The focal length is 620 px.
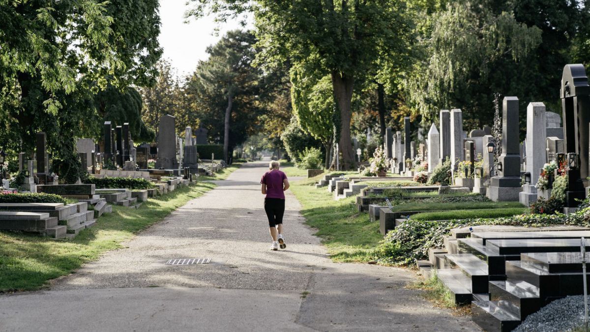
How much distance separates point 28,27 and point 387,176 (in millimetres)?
19003

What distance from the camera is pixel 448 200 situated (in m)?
14.7

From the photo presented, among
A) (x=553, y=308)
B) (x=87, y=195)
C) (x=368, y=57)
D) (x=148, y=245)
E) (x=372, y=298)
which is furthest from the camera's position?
(x=368, y=57)

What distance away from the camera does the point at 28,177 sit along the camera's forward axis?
17.3 m

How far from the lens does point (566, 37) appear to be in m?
39.0

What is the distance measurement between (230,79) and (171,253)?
60323 millimetres

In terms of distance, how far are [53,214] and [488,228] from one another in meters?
8.17

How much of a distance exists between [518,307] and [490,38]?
1302 inches

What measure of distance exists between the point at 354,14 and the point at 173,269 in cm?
2495

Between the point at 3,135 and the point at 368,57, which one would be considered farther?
the point at 368,57

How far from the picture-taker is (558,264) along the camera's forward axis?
5.54 meters

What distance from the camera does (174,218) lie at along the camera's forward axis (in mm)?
16922

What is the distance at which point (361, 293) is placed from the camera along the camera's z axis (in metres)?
7.42

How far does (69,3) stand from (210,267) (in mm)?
6038

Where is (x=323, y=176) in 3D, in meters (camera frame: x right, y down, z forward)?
(1.53, 0.56, 33.78)

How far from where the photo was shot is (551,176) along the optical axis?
13.0 metres

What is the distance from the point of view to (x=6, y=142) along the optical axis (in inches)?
842

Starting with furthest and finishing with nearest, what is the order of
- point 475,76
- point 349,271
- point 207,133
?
1. point 207,133
2. point 475,76
3. point 349,271

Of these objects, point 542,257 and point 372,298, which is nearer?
point 542,257

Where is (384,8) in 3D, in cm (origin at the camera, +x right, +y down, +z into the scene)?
(467, -827, 3272)

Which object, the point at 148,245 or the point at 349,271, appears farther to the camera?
the point at 148,245

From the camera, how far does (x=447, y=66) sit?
121ft

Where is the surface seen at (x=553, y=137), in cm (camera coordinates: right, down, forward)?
(697, -75, 1681)
